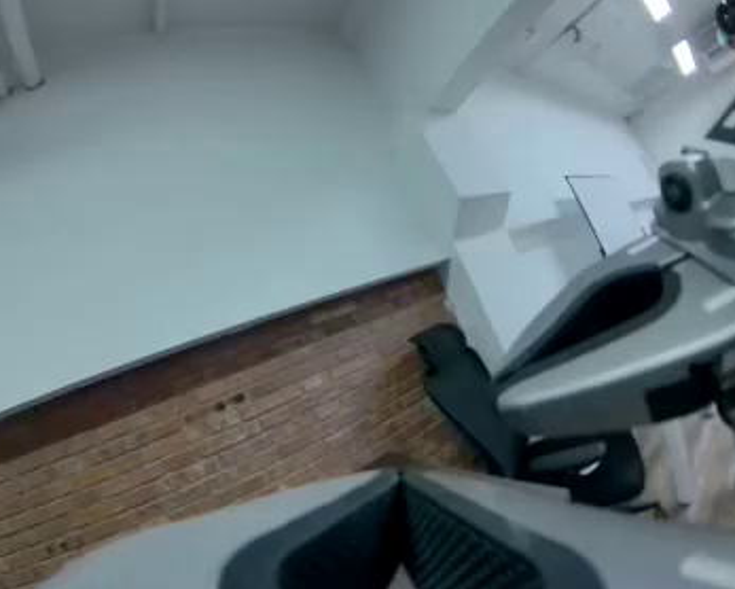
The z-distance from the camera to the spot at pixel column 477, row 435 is 1.0 metres.
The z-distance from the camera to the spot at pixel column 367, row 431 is 1.2 metres.
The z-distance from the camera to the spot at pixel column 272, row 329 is 1.2 metres.
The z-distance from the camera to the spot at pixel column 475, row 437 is 1.0 metres.
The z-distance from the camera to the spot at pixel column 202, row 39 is 1.3 metres.
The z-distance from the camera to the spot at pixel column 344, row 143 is 1.5 metres.
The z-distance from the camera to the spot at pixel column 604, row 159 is 2.8 metres.
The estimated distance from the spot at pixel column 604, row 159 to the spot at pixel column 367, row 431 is 3.6 metres.
